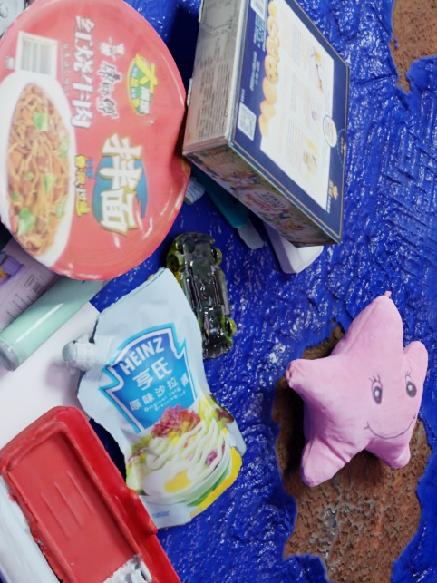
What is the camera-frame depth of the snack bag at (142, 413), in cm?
63.1
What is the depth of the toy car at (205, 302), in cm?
67.4
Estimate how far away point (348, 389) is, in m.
0.72
